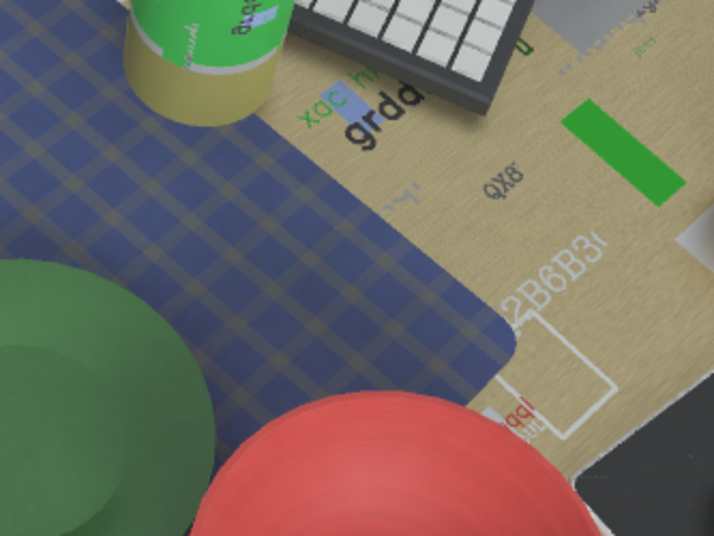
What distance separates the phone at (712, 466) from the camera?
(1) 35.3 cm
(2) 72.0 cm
(2)
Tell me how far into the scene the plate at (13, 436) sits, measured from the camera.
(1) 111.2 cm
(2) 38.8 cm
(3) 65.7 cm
(3)
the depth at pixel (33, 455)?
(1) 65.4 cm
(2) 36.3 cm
(1)
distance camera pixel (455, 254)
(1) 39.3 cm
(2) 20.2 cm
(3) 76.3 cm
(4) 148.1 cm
(3)
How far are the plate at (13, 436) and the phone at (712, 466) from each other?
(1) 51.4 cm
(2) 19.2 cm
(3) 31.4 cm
(3)
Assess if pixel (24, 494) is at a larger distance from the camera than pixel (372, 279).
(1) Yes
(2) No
(2)
